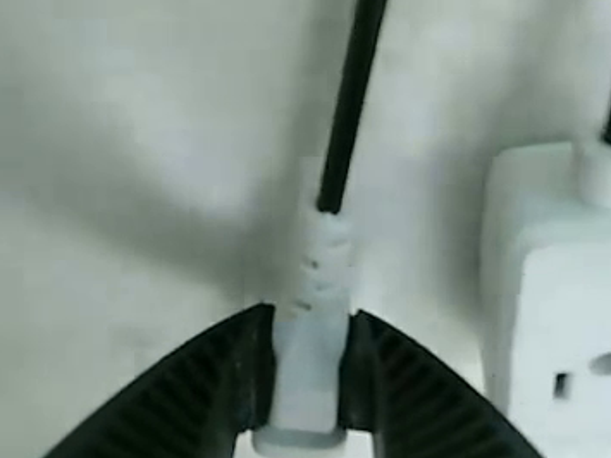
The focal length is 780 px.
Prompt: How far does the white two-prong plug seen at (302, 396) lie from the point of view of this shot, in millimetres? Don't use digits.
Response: one hundred twenty-two millimetres

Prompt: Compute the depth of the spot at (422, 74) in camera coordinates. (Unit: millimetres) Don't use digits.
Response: ninety-eight millimetres

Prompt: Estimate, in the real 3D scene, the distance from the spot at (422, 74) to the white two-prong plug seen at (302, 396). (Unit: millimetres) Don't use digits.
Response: fifty-four millimetres

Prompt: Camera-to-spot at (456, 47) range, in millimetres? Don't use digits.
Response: ninety-five millimetres

